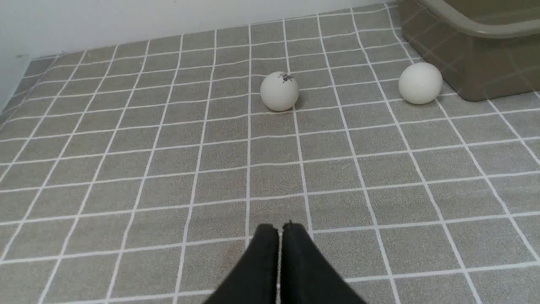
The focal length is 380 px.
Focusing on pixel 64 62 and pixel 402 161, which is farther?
pixel 64 62

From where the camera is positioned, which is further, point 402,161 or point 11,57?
point 11,57

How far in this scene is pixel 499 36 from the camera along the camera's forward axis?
11.89 inches

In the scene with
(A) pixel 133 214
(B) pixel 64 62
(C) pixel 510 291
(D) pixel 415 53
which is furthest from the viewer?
(B) pixel 64 62

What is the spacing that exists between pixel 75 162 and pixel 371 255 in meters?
0.281

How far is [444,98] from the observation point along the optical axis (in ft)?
1.246

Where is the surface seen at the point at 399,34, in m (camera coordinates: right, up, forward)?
(0.160, 0.153, 0.479)

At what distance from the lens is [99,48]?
21.00 inches

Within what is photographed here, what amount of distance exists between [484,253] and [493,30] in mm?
174

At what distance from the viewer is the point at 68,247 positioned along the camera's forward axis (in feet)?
0.949

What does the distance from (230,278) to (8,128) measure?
438 mm

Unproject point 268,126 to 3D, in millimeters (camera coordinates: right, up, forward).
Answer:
(-3, 30, 372)

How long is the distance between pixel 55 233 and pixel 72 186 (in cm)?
5.1

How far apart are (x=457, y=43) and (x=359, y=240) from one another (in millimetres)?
206

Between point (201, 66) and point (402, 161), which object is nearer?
point (402, 161)

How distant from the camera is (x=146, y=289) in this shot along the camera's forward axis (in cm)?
25.7

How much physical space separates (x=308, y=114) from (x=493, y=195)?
17.5cm

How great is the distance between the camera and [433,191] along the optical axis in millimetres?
294

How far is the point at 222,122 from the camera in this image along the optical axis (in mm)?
385

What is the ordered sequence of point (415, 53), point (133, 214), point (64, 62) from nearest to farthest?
1. point (133, 214)
2. point (415, 53)
3. point (64, 62)

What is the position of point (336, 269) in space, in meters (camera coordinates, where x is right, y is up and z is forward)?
(0.043, -0.074, 0.252)

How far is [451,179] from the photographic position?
30.2 centimetres

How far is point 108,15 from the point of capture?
513 millimetres
